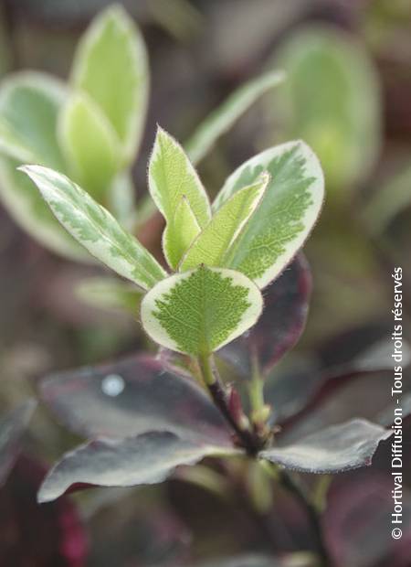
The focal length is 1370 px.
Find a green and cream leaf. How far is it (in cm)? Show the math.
Position in the image: (96, 228)
Endpoints: (25, 165), (154, 283)
Size in the image = sqrt((154 - 25)^2 + (283 - 165)^2) = 175 px
Physical size: about 3.0 cm
Depth = focal length * physical size / size in the image = 1370 * 3.0 / 175 = 23.5 cm
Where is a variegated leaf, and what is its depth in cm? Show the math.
Position in the image: (275, 209)
Endpoints: (253, 279), (299, 142)
Size in the image = sqrt((299 - 253)^2 + (279 - 142)^2) = 145 px
Physical size: about 2.6 cm
Depth = focal length * physical size / size in the image = 1370 * 2.6 / 145 = 24.6 cm
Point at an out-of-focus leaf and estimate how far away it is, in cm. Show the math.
Position in the image: (124, 462)
Endpoints: (44, 480), (234, 449)
Size in the image = sqrt((234 - 44)^2 + (480 - 449)^2) = 193 px
Physical size: about 3.6 cm
Depth = focal length * physical size / size in the image = 1370 * 3.6 / 193 = 25.6 cm
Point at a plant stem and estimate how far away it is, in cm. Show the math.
Position in the image: (255, 449)
Endpoints: (198, 359), (331, 566)
Size in the image = sqrt((331 - 198)^2 + (566 - 359)^2) = 246 px
Physical size: about 4.7 cm
Depth = focal length * physical size / size in the image = 1370 * 4.7 / 246 = 26.2 cm
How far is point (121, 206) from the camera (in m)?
0.340
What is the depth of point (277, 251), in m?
0.245
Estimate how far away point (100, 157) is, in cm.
33.4
